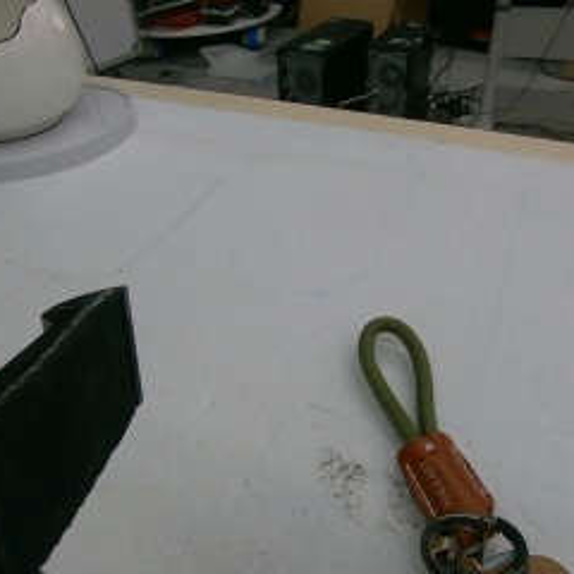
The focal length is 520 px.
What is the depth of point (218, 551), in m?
0.179
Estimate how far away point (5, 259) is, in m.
0.310
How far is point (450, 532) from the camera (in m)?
0.170
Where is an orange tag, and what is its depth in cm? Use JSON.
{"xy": [448, 491], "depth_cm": 17.9}
